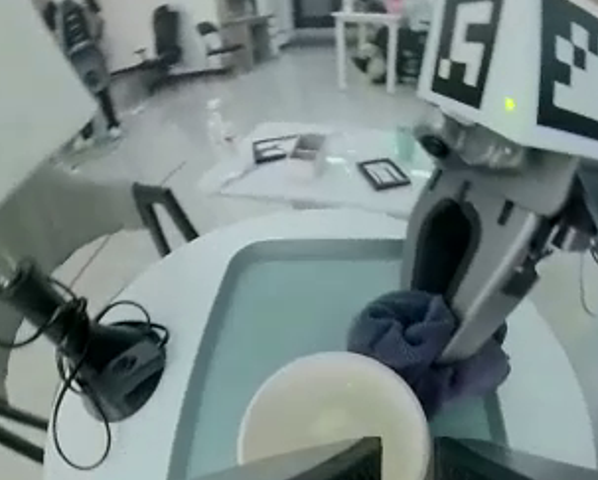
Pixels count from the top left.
[INFO] more distant: the spot at (281, 113) or the spot at (362, 378): The spot at (281, 113)
[INFO] camera proximity the spot at (518, 58) vs the spot at (200, 247): The spot at (518, 58)
[INFO] deeper object, the spot at (366, 222) vs the spot at (302, 141): The spot at (302, 141)
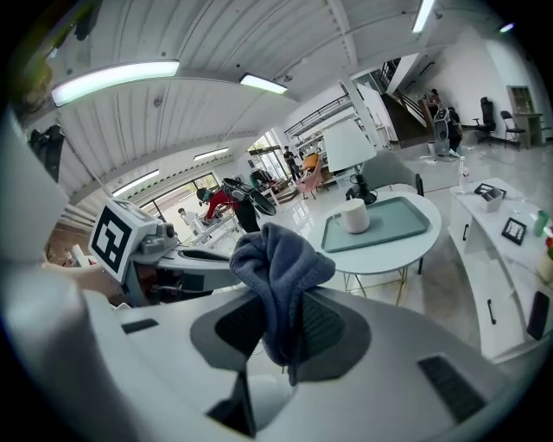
[INFO] more distant: the spot at (300, 116) or the spot at (306, 290): The spot at (300, 116)
[INFO] camera proximity the spot at (198, 185) vs the spot at (313, 261): The spot at (313, 261)
[INFO] deeper object, the spot at (267, 167) vs the spot at (352, 227): The spot at (267, 167)
